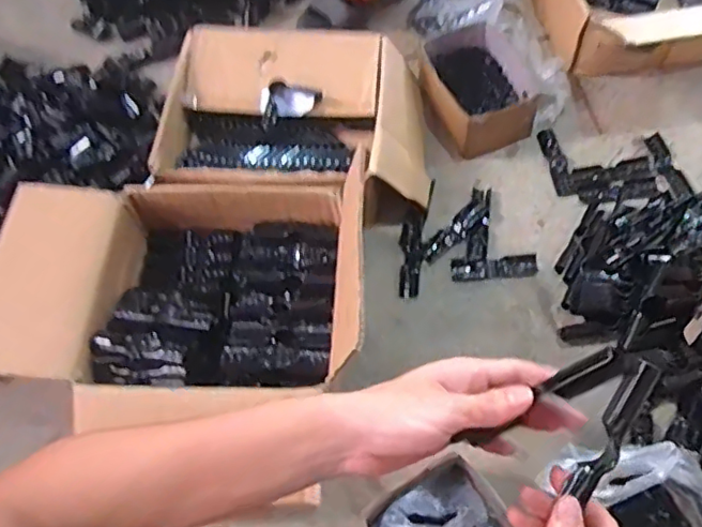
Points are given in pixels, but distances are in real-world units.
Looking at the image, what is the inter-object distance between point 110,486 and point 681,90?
1.083 metres

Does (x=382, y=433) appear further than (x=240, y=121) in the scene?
No

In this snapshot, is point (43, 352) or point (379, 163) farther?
point (379, 163)

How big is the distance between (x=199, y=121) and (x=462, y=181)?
430 millimetres

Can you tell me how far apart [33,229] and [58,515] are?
0.542m

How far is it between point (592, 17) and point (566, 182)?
0.880ft

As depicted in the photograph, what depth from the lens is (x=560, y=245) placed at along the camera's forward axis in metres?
0.956

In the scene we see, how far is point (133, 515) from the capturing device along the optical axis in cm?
42.4

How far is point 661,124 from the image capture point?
1051mm

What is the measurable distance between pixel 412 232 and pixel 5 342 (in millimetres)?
562

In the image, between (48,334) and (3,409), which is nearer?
(48,334)

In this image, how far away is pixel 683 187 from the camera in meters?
0.986

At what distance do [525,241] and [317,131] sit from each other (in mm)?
371

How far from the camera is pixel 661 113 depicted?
106.3 centimetres

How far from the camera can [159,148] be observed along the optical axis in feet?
3.156

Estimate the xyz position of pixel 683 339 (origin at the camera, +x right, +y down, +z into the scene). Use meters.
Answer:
(0.436, 0.099, 0.812)

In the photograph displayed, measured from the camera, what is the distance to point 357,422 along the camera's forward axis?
0.412 meters

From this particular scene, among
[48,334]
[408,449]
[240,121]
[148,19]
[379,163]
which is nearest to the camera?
[408,449]

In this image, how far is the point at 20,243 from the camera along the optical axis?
0.841 m

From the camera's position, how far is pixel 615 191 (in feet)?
3.241

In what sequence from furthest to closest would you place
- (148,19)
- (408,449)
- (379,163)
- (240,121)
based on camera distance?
1. (148,19)
2. (240,121)
3. (379,163)
4. (408,449)

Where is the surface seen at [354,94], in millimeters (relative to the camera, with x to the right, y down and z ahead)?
(6, -265, 1003)

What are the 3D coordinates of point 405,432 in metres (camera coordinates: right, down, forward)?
(0.034, 0.107, 0.403)
